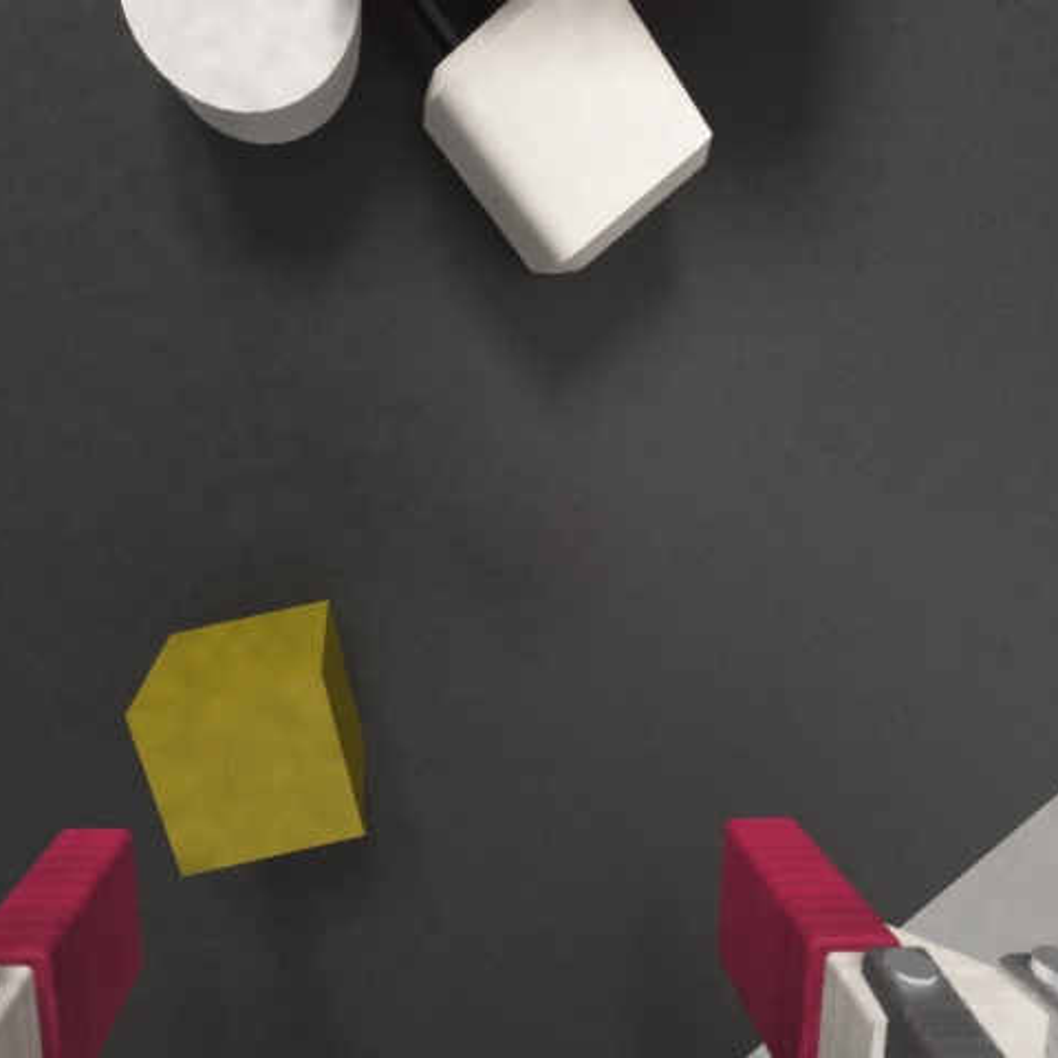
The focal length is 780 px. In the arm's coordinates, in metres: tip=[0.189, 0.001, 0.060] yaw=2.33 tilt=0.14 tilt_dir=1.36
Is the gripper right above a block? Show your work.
Block: at (252, 739)
Spot straight below the gripper: (406, 701)
Gap right in the picture ≈ -0.027 m
Gap up in the picture ≈ 0.013 m (measured in the arm's xy plane; from this camera angle, the point appears below the landing spot)
Picture right, in the arm's axes = (cos(yaw), sin(yaw)) = (cos(2.33), sin(2.33)) = (-0.688, 0.725)
Picture up, in the arm's axes = (-sin(yaw), cos(yaw)) = (-0.725, -0.688)
Move = gap right × picture right + gap up × picture up = -0.027 × (-0.688, 0.725) + 0.013 × (-0.725, -0.688) = (0.009, -0.029) m
Target = tip + move = (0.189, 0.001) + (0.009, -0.029) = (0.198, -0.028) m
Length of the move = √(0.009² + (-0.029)²) = 0.030 m
Lined up (within 0.02 m)? 0.030 ≥ 0.02, so no
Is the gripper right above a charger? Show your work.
Charger: at (560, 122)
Spot straight below the gripper: (406, 701)
Gap right in the picture ≈ 0.023 m
Gap up in the picture ≈ 0.105 m
Picture right, in the arm's axes = (cos(yaw), sin(yaw)) = (cos(2.33), sin(2.33)) = (-0.688, 0.725)
Picture up, in the arm's axes = (-sin(yaw), cos(yaw)) = (-0.725, -0.688)
Move = gap right × picture right + gap up × picture up = 0.023 × (-0.688, 0.725) + 0.105 × (-0.725, -0.688) = (-0.092, -0.056) m
Target = tip + move = (0.189, 0.001) + (-0.092, -0.056) = (0.097, -0.055) m
Length of the move = √((-0.092)² + (-0.056)²) = 0.108 m
Lined up (within 0.02 m)? 0.108 ≥ 0.02, so no
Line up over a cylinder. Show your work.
Cylinder: at (254, 60)
Spot straight below the gripper: (406, 701)
Gap right in the picture ≈ -0.020 m
Gap up in the picture ≈ 0.113 m
Picture right, in the arm's axes = (cos(yaw), sin(yaw)) = (cos(2.33), sin(2.33)) = (-0.688, 0.725)
Picture up, in the arm's axes = (-sin(yaw), cos(yaw)) = (-0.725, -0.688)
Move = gap right × picture right + gap up × picture up = -0.020 × (-0.688, 0.725) + 0.113 × (-0.725, -0.688) = (-0.068, -0.092) m
Target = tip + move = (0.189, 0.001) + (-0.068, -0.092) = (0.121, -0.091) m
Length of the move = √((-0.068)² + (-0.092)²) = 0.114 m
Lined up before moving (within 0.02 m)? 0.114 ≥ 0.02, so no
